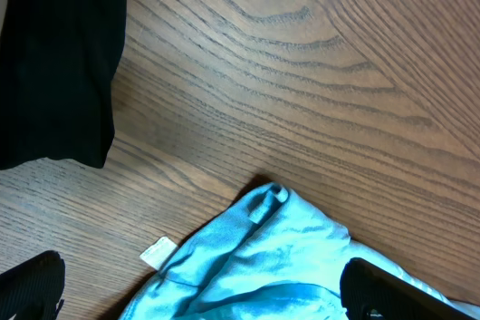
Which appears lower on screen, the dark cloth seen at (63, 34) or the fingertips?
the fingertips
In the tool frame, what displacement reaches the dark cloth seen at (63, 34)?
0.049 metres to the left / 0.068 metres up / 0.041 metres forward
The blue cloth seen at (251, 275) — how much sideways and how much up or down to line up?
0.035 metres to the right / 0.096 metres down
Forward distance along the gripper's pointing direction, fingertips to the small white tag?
0.102 metres
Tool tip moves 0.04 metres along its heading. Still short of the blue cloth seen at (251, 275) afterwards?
yes
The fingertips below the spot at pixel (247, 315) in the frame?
no
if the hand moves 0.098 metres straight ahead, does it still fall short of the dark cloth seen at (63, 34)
no
